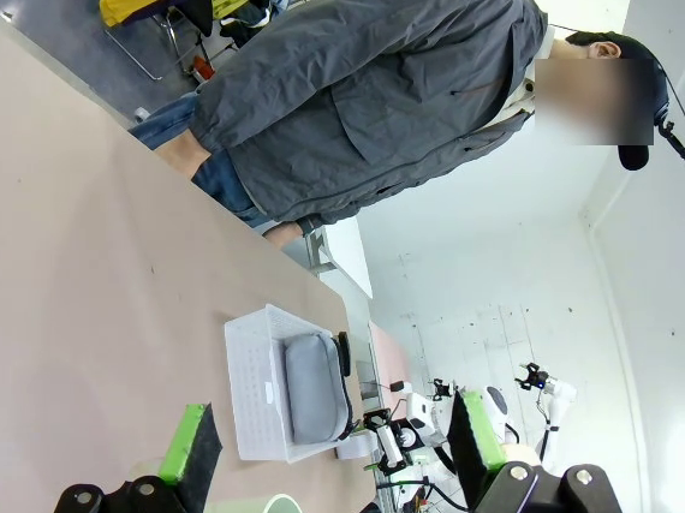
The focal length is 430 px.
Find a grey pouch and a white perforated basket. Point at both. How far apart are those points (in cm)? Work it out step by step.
Grey pouch: at (317, 362), depth ≈ 72.1 cm
White perforated basket: at (256, 335), depth ≈ 57.4 cm
Difference across the image ≈ 10.4 cm
Depth difference = 72.1 - 57.4 = 14.7 cm
Straight-line distance = √(difference across the image² + depth difference²) = √(10.4² + 14.7²) = 18.0 cm
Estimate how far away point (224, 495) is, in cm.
49.0
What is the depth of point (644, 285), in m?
2.49
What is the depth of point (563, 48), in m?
0.60
